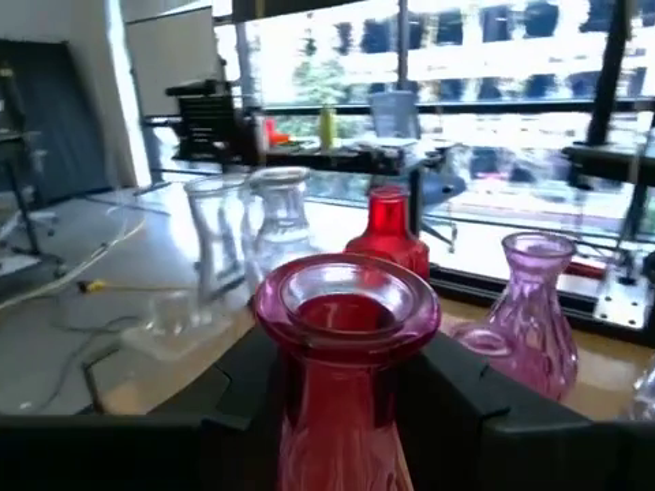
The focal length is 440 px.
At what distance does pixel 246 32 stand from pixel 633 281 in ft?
11.606

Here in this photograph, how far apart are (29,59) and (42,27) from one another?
0.335 metres

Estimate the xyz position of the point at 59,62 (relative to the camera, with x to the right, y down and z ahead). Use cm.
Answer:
(-261.2, -178.7, 407.9)

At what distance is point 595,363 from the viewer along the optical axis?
555mm

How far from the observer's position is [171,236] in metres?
3.458

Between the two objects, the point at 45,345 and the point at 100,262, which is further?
the point at 100,262

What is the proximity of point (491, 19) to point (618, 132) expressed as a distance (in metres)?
2.129

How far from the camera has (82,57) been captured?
13.832 feet

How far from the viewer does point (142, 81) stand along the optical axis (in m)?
4.040

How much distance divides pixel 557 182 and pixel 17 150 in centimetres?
337.3

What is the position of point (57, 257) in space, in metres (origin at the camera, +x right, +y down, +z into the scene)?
(-1.881, 0.081, 2.919)

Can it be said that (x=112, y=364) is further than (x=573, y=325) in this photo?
No

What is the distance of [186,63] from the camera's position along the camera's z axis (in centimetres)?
374.5

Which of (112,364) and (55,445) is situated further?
(112,364)

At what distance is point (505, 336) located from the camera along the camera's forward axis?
0.908 feet

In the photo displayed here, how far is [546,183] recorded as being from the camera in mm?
2988

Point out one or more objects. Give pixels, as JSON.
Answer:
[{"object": "pink ribbed glass vase", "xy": [344, 362]}]

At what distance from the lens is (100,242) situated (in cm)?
342.0
